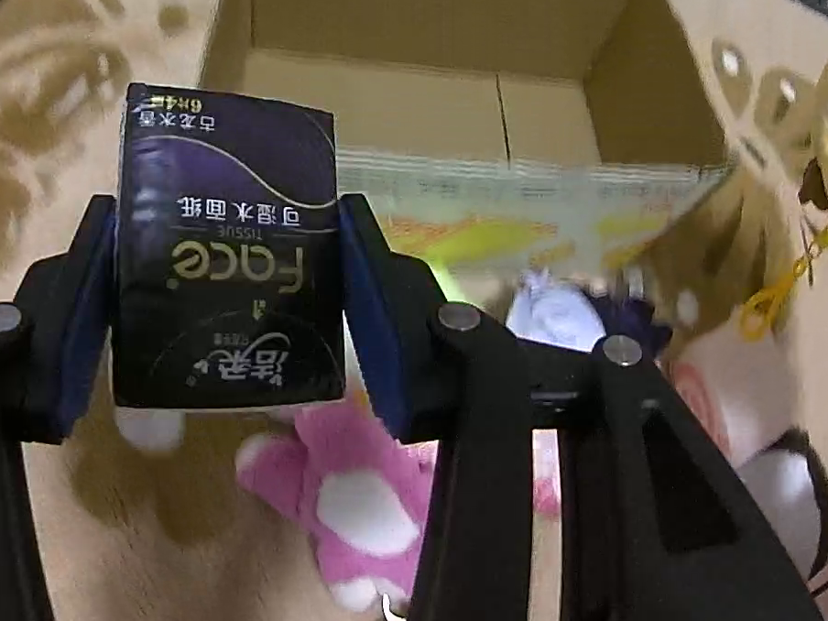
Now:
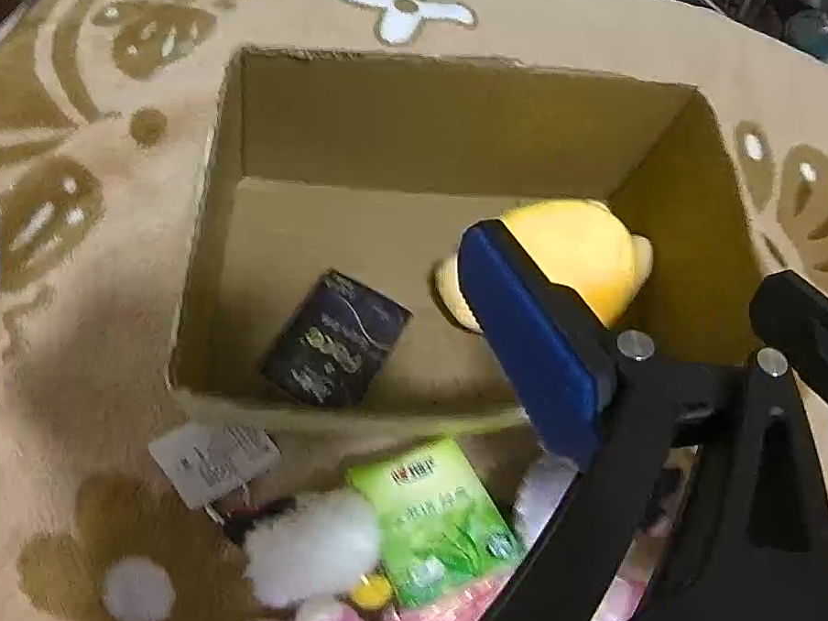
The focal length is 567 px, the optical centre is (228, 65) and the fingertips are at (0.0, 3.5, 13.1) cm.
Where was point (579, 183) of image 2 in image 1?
[553, 64]
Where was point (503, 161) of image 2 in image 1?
[483, 38]
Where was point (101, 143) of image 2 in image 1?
[131, 31]
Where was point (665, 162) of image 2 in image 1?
[627, 41]
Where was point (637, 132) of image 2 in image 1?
[599, 9]
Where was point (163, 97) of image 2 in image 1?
out of view
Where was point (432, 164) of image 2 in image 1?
[419, 37]
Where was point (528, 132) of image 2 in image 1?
[500, 7]
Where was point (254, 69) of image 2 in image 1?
out of view
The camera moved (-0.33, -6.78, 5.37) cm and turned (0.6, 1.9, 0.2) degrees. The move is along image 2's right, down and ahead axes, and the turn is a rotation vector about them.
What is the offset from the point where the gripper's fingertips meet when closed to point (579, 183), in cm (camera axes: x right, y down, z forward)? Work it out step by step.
In image 1: (553, 64)
Lens distortion: too large to triangulate
Depth ≈ 28.4 cm
Right of the camera ≈ 20.8 cm
Down from the camera ≈ 7.0 cm
Offset = (right, down, depth) − fingertips = (20.8, 7.0, 28.4) − (0.0, 3.5, 13.1) = (20.8, 3.5, 15.3) cm
Would the fingertips close on that exact spot? no
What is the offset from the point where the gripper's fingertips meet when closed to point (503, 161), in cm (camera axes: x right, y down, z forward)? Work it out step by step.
In image 1: (483, 38)
Lens distortion: too large to triangulate
Depth ≈ 27.6 cm
Right of the camera ≈ 14.8 cm
Down from the camera ≈ 5.2 cm
Offset = (right, down, depth) − fingertips = (14.8, 5.2, 27.6) − (0.0, 3.5, 13.1) = (14.8, 1.7, 14.5) cm
Would the fingertips close on that exact spot? no
